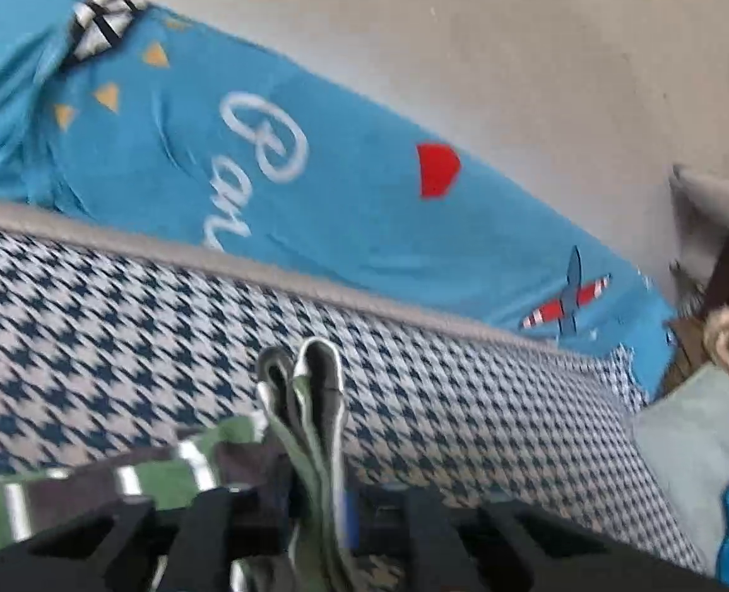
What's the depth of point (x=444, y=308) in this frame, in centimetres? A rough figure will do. 50
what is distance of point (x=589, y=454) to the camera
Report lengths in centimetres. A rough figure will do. 51
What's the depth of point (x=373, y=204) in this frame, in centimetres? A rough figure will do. 42
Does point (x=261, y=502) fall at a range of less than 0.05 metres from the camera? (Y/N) N
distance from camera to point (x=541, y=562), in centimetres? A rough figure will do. 7
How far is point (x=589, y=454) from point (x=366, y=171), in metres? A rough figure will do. 0.42
